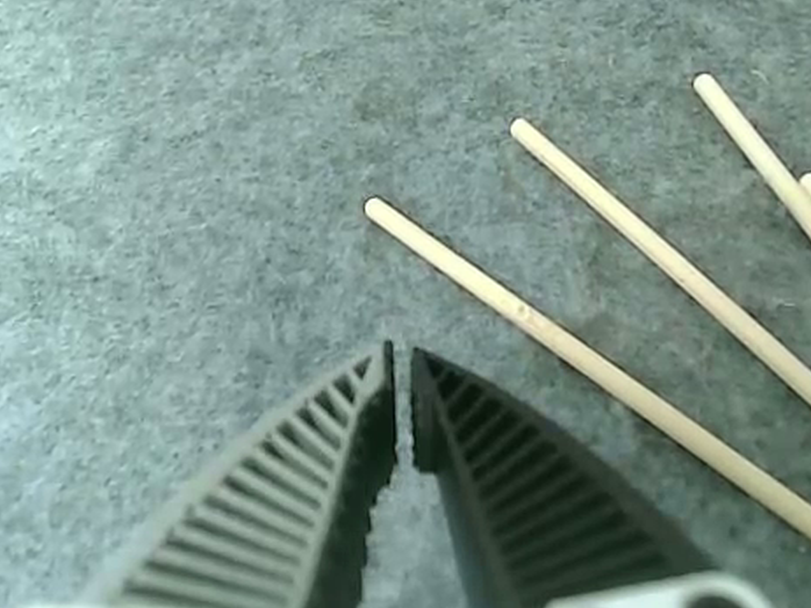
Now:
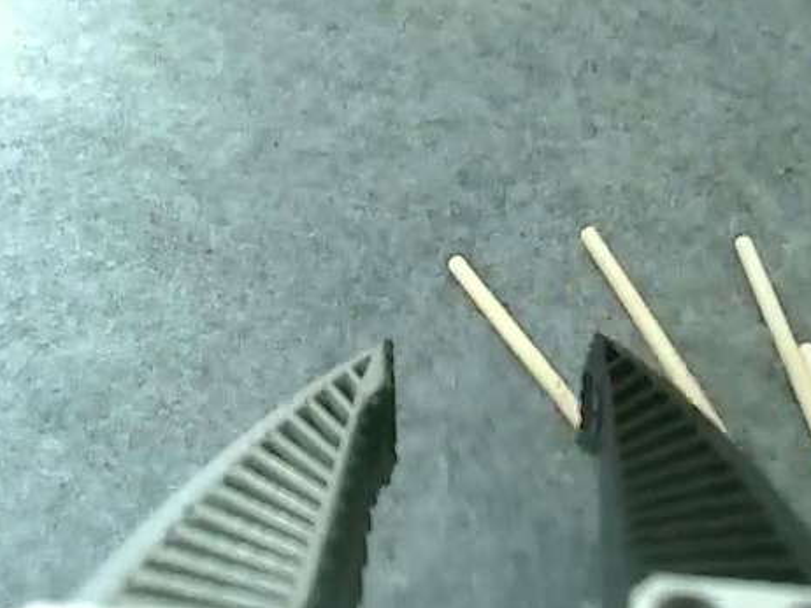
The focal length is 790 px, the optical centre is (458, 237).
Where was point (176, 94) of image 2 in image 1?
[25, 118]
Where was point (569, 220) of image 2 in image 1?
[497, 120]
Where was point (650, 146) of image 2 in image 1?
[571, 8]
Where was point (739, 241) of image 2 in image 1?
[699, 82]
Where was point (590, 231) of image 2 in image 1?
[521, 124]
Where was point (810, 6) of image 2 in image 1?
out of view
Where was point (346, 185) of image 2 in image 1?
[233, 159]
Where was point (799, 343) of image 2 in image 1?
[799, 178]
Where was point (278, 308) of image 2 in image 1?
[186, 320]
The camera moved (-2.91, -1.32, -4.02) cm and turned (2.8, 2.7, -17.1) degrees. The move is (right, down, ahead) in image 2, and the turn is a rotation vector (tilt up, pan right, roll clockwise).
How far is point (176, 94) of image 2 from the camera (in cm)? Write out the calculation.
Same point in image 1: (25, 118)
Lens distortion: small
Without the rotation = (25, 118) rotated by (-2.8, -2.7, 17.1) degrees = (30, 25)
Disparity in x = 30 − 176 = -146 px
Pixels from centre = 30 − 458 = -428 px
Depth = (focal length × move right − pixels from centre × move ahead) ÷ disparity = (790 × (-2.91) − (-428) × (-4.02)) ÷ (-146) = (-2298.9 − 1720.56) ÷ (-146) = -4019.46 ÷ (-146) = 27.5 cm
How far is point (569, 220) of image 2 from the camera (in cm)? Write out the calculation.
Same point in image 1: (497, 120)
Lens distortion: small
Without the rotation = (497, 120) rotated by (-2.8, -2.7, 17.1) degrees = (487, 170)
Disparity in x = 487 − 569 = -82 px
Pixels from centre = 487 − 458 = 29 px
Depth = (focal length × move right − pixels from centre × move ahead) ÷ disparity = (790 × (-2.91) − 29 × (-4.02)) ÷ (-82) = (-2298.9 − (-116.58)) ÷ (-82) = -2182.32 ÷ (-82) = 26.6 cm
